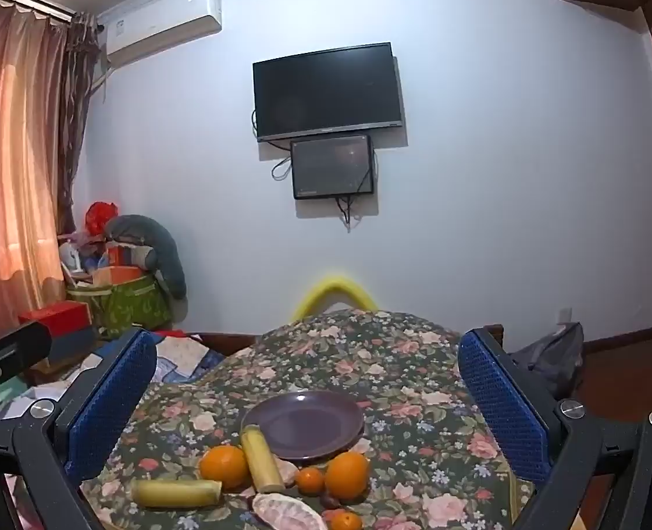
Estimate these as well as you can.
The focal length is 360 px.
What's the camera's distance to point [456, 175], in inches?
64.4 inches
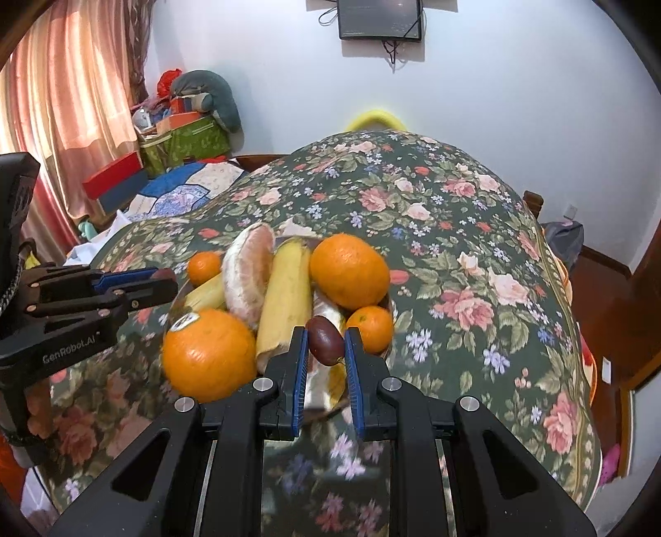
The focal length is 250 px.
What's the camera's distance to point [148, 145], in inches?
46.5 inches
